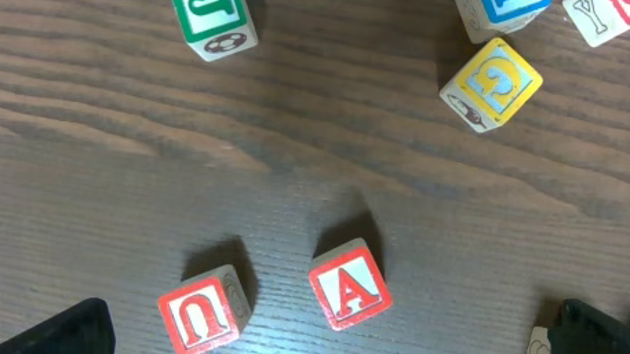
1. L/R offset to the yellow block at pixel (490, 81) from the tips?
7.4 cm right
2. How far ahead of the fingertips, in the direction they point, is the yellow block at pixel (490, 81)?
12.7 cm
